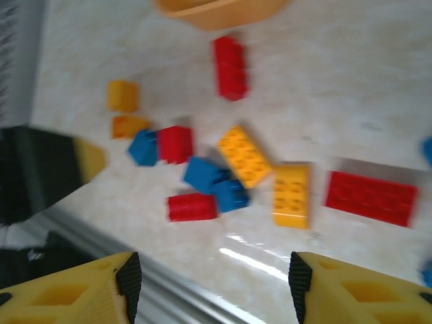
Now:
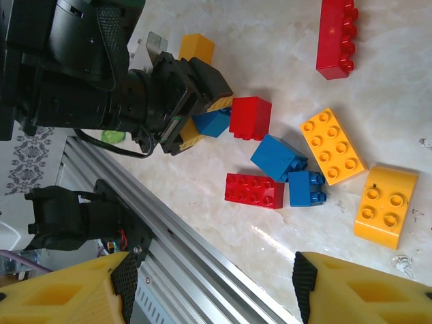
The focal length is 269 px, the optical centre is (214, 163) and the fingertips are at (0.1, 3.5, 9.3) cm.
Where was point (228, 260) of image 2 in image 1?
[184, 277]
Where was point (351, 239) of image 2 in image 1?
[275, 230]
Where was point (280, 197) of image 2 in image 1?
[213, 207]
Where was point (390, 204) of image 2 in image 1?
[293, 192]
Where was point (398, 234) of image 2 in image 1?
[306, 215]
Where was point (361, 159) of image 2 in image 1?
[268, 161]
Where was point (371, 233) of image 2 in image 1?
[288, 220]
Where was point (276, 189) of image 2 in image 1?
[209, 201]
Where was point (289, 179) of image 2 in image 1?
[217, 190]
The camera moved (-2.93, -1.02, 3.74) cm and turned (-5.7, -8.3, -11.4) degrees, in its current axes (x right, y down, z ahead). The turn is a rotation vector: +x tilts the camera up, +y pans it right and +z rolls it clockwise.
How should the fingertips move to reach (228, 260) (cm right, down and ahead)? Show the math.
Same point in image 1: (184, 277)
Lens distortion: small
Corrected for the turn = (184, 277) rotated by (5.7, 8.3, 11.4) degrees = (205, 242)
Disparity in x = 205 - 228 = -23 px
Pixels from centre = 205 - 214 = -9 px
Depth = (focal length · move right - pixels from centre · move ahead) / disparity = (269 · (-2.93) - (-9) · 3.74) / (-23) = (-788.17 - (-33.66)) / (-23) = -754.51 / (-23) = 32.8 cm
Right of the camera = (x - centre x) · depth / focal length = (228 - 214) · 32.8 / 269 = 1.7 cm
Down from the camera = (y - centre y) · depth / focal length = (260 - 163) · 32.8 / 269 = 11.8 cm
From the fingertips = (right, down, depth) - fingertips = (1.7, 11.8, 32.8) - (0.1, 3.5, 9.3) = (1.6, 8.3, 23.5) cm
Is that point where the fingertips would close? no
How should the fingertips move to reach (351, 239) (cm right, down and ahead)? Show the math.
Same point in image 1: (275, 230)
Lens distortion: small
Corrected for the turn = (275, 230) rotated by (5.7, 8.3, 11.4) degrees = (303, 219)
Disparity in x = 303 - 351 = -48 px
Pixels from centre = 303 - 214 = 89 px
Depth = (focal length · move right - pixels from centre · move ahead) / disparity = (269 · (-2.93) - 89 · 3.74) / (-48) = (-788.17 - 332.86) / (-48) = -1121.03 / (-48) = 23.4 cm
Right of the camera = (x - centre x) · depth / focal length = (351 - 214) · 23.4 / 269 = 11.9 cm
Down from the camera = (y - centre y) · depth / focal length = (239 - 163) · 23.4 / 269 = 6.6 cm
From the fingertips = (right, down, depth) - fingertips = (11.9, 6.6, 23.4) - (0.1, 3.5, 9.3) = (11.8, 3.1, 14.1) cm
Is that point where the fingertips would close? no
